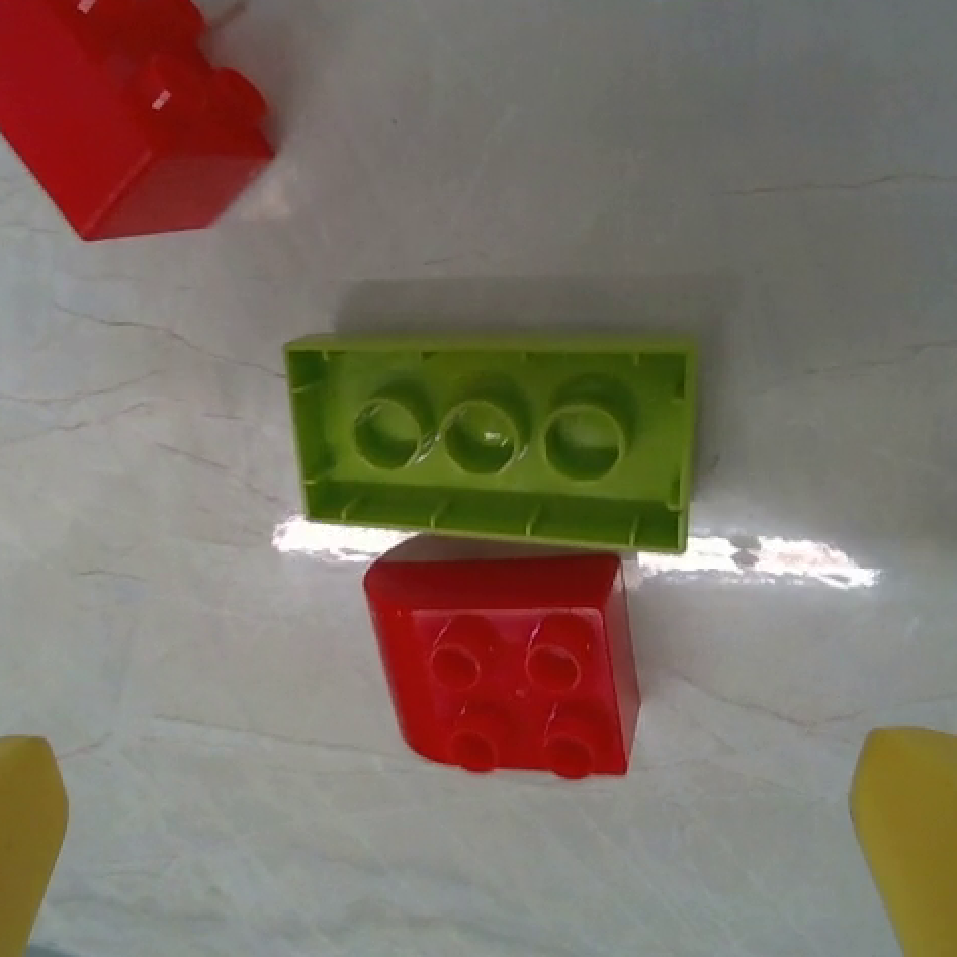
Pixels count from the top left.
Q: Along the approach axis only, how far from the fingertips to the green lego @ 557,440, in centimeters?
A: Close to 4.5 centimeters.
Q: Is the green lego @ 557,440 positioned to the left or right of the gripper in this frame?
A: Hmm, right.
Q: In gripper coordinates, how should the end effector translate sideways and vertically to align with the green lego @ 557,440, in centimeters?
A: The gripper should go 1.6 centimeters right and 2.3 centimeters up.
